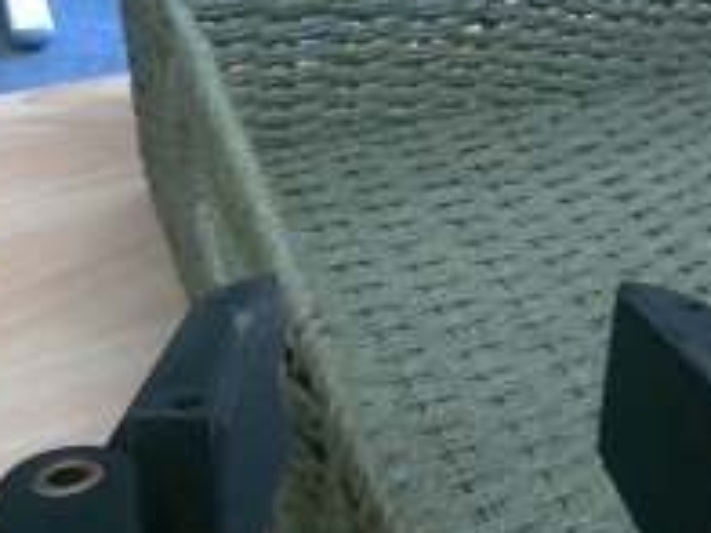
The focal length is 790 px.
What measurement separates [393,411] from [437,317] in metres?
0.043

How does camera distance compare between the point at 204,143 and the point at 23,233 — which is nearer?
the point at 204,143

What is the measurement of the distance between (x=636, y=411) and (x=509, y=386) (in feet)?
0.541

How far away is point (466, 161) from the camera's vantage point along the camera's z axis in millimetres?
339

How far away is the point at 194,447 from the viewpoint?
74 millimetres

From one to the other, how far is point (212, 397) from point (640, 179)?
0.302m

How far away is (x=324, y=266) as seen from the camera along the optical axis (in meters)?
0.292

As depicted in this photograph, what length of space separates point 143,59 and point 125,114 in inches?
4.61

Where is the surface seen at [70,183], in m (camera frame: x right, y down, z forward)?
(-0.114, -0.033, 0.320)

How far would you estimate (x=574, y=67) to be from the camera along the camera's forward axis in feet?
1.184

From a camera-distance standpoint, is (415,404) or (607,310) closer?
(415,404)

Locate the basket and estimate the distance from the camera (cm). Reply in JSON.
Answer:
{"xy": [694, 157], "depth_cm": 35.6}

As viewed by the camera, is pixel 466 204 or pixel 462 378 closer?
pixel 462 378

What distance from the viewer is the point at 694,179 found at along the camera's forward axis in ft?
1.133

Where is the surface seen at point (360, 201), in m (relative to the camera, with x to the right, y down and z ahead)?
(0.002, -0.025, 0.316)

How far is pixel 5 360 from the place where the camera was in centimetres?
26.1

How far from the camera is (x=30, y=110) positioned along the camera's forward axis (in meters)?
0.348

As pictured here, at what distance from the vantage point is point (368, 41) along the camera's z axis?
1.006ft
